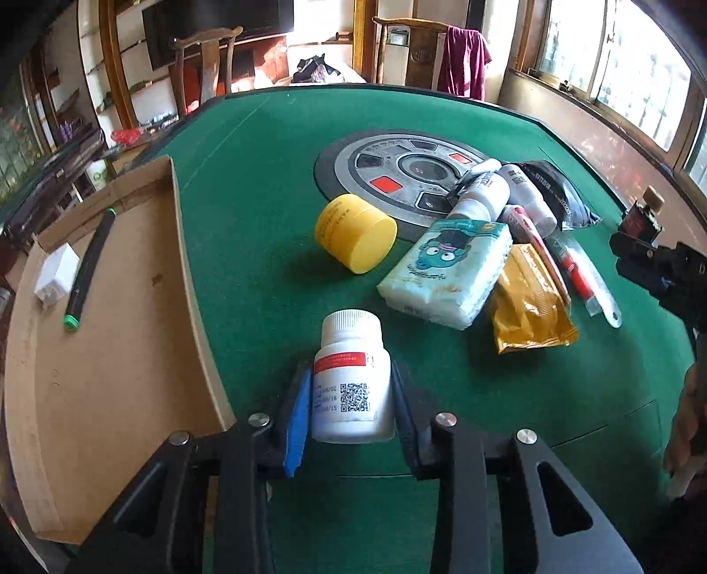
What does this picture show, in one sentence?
A two-fingered gripper is at a green-topped table with a cardboard tray on the left and a cluster of small household items on the right.
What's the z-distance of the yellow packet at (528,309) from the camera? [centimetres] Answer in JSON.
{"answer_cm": 13.1}
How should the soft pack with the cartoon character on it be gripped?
Gently, without squashing it.
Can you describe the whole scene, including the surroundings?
Indoors, a green-surfaced table holds a shallow cardboard box and an assortment of small packaged goods near a round grey panel. Wooden chairs stand at the far side, one with a dark red cloth over its back, and there is a dark screen beyond them. Daylight comes in through windows on the right.
